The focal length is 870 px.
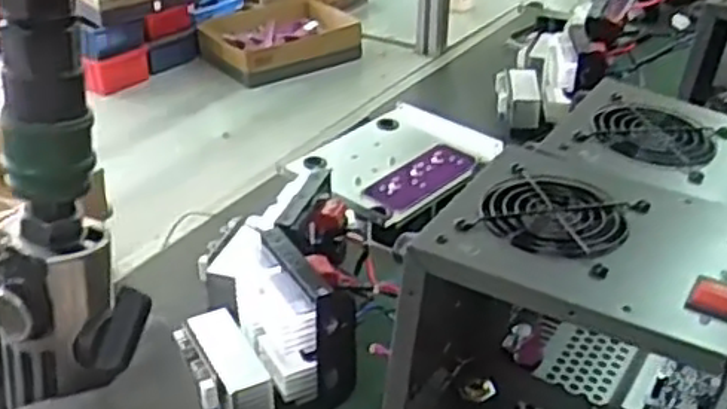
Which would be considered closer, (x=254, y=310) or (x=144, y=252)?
(x=254, y=310)

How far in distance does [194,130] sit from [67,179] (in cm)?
91.2

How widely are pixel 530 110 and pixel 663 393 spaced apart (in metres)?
0.489

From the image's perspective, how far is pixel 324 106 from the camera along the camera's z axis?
1.215 metres

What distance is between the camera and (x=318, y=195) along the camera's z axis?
2.555 feet

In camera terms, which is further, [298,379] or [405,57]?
[405,57]

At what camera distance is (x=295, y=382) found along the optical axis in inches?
26.23

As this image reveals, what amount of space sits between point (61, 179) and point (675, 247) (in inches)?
14.07

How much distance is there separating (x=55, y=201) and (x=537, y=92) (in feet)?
2.915

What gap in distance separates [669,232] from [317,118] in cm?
71.5

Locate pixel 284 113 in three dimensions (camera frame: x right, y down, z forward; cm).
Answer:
(-10.8, -12.3, 119.4)

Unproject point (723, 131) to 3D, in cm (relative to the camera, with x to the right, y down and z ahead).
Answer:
(25.5, -5.1, 63.7)

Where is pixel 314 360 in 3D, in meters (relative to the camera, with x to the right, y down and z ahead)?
(-0.038, 0.119, 0.662)

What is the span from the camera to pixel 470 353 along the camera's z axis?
27.83 inches

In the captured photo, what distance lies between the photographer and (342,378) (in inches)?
26.85

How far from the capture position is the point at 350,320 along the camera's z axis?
2.155ft

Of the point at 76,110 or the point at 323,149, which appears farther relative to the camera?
the point at 323,149

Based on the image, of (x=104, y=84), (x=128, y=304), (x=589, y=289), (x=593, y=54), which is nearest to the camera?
(x=128, y=304)

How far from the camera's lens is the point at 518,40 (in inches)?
52.84

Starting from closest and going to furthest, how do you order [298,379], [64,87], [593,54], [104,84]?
1. [64,87]
2. [298,379]
3. [593,54]
4. [104,84]

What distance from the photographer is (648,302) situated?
454mm

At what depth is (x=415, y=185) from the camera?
86.0 centimetres

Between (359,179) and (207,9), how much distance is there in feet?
1.969
